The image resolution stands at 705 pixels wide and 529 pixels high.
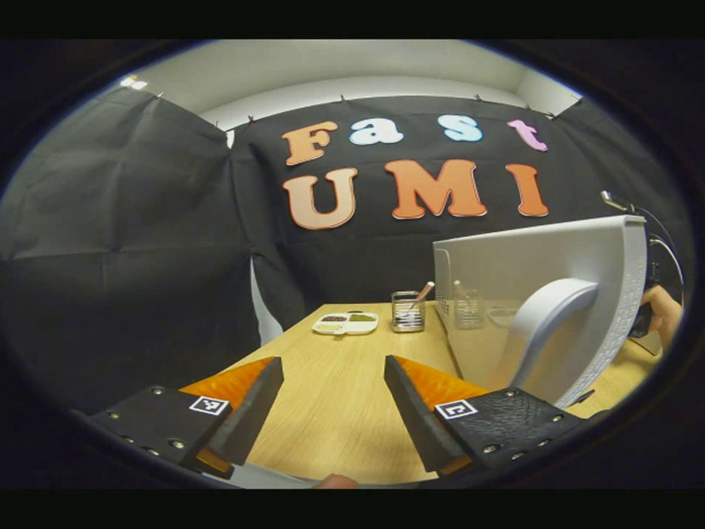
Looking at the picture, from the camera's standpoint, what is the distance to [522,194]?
0.784m

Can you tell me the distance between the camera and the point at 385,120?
3.203 ft

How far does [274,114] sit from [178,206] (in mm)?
1009

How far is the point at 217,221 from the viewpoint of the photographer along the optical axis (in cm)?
89.2

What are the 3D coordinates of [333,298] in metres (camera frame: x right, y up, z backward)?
(-0.085, -0.172, -1.028)

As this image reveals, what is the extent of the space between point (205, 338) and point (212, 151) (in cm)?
109.3

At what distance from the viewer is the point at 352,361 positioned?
39.9 cm

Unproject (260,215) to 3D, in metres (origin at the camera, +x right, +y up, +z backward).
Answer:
(-0.447, 0.275, -1.062)

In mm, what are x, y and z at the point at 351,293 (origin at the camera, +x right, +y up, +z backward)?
(-4, -142, -1003)

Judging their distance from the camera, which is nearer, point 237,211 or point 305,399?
point 305,399

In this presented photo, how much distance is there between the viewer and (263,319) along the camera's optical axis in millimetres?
1078

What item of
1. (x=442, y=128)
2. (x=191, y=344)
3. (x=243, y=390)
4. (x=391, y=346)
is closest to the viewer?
(x=243, y=390)

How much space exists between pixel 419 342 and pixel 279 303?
78.7 cm

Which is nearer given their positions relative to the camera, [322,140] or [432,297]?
[432,297]

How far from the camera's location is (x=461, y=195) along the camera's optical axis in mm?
836

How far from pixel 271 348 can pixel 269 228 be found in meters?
0.756

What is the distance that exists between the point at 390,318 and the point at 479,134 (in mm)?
1060

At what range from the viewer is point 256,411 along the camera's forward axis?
0.082 meters

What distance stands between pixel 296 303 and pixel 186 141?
3.623 feet

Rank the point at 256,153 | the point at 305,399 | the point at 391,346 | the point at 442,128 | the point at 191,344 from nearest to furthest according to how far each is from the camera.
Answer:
the point at 305,399, the point at 391,346, the point at 191,344, the point at 442,128, the point at 256,153

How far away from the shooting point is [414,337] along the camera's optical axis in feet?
1.614

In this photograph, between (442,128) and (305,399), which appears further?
(442,128)

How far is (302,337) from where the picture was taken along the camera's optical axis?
543 millimetres
